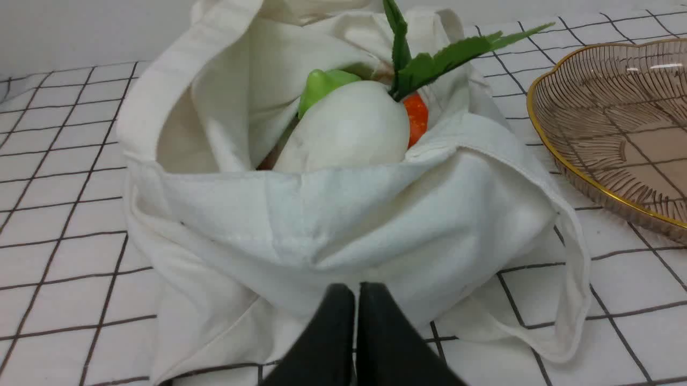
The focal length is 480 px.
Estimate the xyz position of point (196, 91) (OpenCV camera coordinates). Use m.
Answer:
(-0.069, -0.050, 0.225)

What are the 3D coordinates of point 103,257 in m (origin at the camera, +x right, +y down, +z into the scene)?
(-0.160, 0.038, 0.322)

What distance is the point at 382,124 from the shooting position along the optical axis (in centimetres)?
21.8

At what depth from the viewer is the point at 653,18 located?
541 millimetres

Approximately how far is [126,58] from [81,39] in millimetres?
45

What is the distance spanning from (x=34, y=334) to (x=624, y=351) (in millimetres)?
323

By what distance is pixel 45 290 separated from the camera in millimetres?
304

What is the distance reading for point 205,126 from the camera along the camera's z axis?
227 mm

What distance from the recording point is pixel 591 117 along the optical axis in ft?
1.309

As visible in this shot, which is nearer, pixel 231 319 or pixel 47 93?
pixel 231 319

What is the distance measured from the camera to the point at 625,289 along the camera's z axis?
27.7 cm

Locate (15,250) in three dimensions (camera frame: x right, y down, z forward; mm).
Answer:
(-225, 35, 331)

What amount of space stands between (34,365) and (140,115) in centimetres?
16.2

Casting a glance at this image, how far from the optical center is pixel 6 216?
0.357 m

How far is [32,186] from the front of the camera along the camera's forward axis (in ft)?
1.253

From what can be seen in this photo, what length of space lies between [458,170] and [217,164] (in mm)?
110

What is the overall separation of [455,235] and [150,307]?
0.193 m

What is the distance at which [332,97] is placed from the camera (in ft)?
0.758

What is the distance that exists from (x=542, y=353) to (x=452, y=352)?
0.044m

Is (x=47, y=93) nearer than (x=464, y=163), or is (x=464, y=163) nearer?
(x=464, y=163)

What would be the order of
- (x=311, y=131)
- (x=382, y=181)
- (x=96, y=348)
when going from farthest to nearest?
(x=96, y=348) → (x=311, y=131) → (x=382, y=181)

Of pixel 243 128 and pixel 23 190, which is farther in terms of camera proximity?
pixel 23 190

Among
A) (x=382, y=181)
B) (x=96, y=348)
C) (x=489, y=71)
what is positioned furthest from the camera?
(x=489, y=71)
